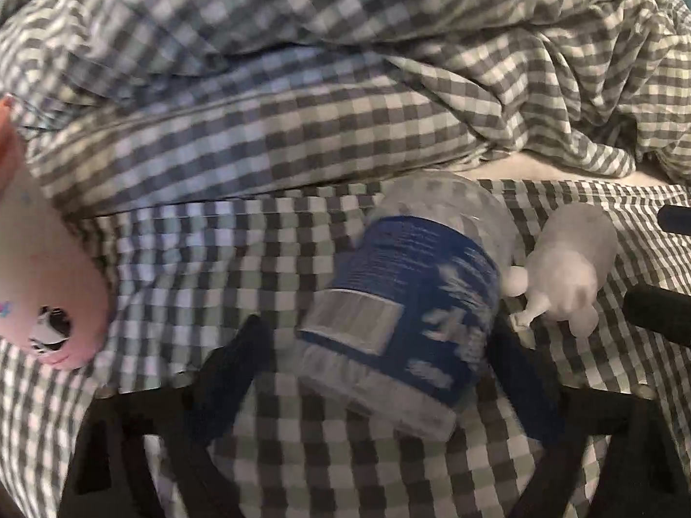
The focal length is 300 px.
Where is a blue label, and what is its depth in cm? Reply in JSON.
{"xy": [411, 265], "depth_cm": 8.4}
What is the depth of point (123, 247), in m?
0.140
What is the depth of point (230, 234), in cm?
15.5
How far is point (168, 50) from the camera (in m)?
0.096
